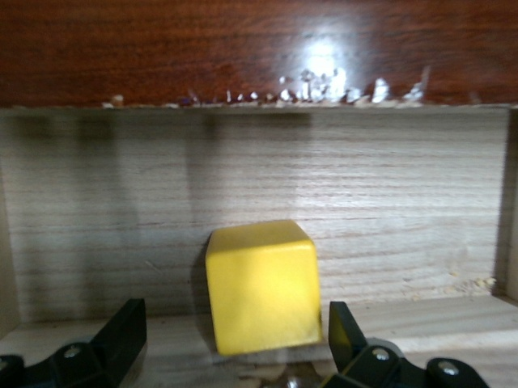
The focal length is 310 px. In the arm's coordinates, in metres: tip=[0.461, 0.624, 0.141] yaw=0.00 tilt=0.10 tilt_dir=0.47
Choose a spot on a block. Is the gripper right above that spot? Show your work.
Block: at (261, 284)
Where the gripper would land: (240, 309)
Gap right in the picture ≈ 0.009 m
Gap up in the picture ≈ 0.023 m
Picture right, in the arm's axes = (cos(yaw), sin(yaw)) = (cos(0.00), sin(0.00)) = (1.000, 0.000)
Picture up, in the arm's axes = (-sin(yaw), cos(yaw)) = (0.000, 1.000)
Move = gap right × picture right + gap up × picture up = 0.009 × (1.000, 0.000) + 0.023 × (0.000, 1.000) = (0.009, 0.023) m
Target = tip + move = (0.461, 0.624) + (0.009, 0.023) = (0.470, 0.647) m
Length of the move = √(0.009² + 0.023²) = 0.025 m
Lined up (within 0.02 m)? 0.025 ≥ 0.02, so no
